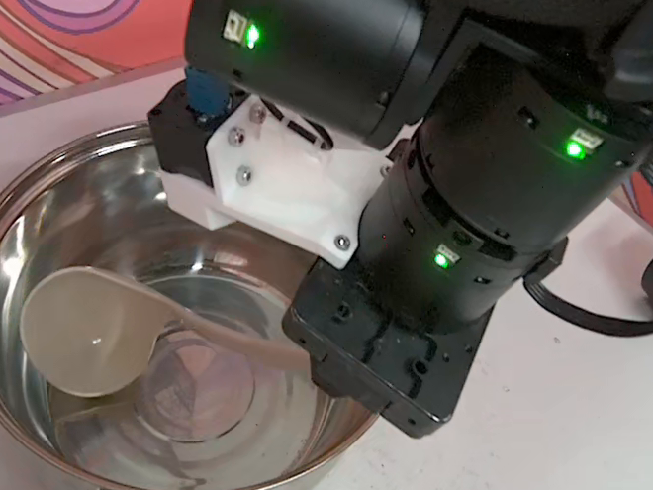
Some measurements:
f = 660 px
How far away from the viewer does pixel [31, 282] sit, in millimetres? Digits only.
421
Pixel [460, 218] is how far from the camera, in millimetres? Digits only.
196
What's nearer the camera in this picture, pixel [527, 15] or pixel [366, 383]?
pixel [527, 15]
Pixel [10, 194] and pixel [489, 95]: which is further from the camera?
pixel [10, 194]
How far into the scene is pixel [299, 84], counting from the camera, in millimetres? Digits only.
156
